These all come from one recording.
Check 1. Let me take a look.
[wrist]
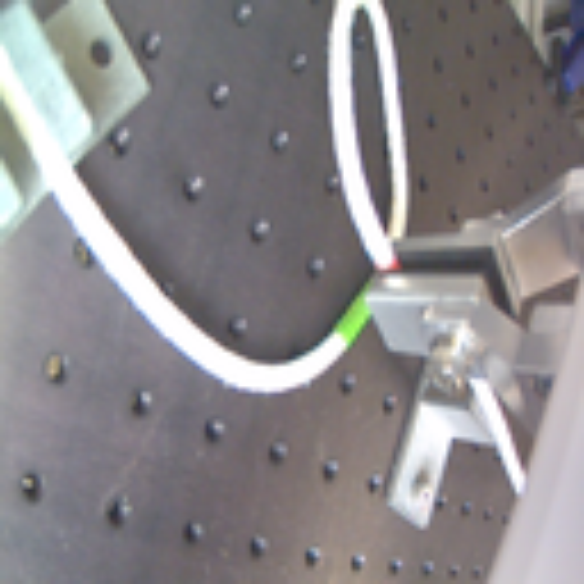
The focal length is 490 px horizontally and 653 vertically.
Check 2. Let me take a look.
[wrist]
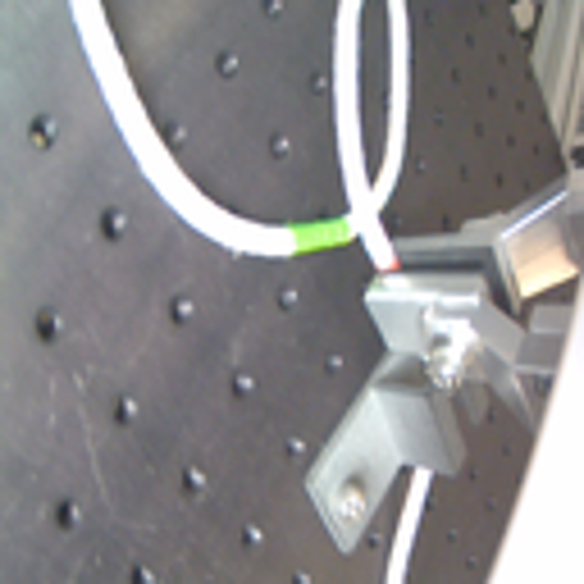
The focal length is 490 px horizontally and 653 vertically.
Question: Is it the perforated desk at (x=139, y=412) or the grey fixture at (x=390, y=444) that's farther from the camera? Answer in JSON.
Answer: {"estimate": "grey fixture"}

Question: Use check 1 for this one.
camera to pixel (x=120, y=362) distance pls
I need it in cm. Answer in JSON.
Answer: {"estimate_cm": 12.7}

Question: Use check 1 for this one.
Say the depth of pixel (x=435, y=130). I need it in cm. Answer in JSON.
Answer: {"estimate_cm": 21.4}

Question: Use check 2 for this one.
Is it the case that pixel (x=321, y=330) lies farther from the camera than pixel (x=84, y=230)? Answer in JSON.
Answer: {"estimate": true}

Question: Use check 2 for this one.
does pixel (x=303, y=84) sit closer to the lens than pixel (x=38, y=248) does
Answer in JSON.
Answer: {"estimate": false}

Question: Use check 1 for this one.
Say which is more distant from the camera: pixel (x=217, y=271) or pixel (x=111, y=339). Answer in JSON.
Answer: {"estimate": "pixel (x=217, y=271)"}

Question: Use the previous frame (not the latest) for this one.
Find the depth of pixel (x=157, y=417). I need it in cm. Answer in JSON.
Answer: {"estimate_cm": 13.3}

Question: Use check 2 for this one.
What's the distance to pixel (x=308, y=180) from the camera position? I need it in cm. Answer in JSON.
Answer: {"estimate_cm": 15.7}

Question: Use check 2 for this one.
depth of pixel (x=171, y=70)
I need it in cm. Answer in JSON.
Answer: {"estimate_cm": 12.8}

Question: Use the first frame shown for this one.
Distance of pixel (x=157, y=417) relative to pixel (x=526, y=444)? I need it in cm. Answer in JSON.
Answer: {"estimate_cm": 22.7}

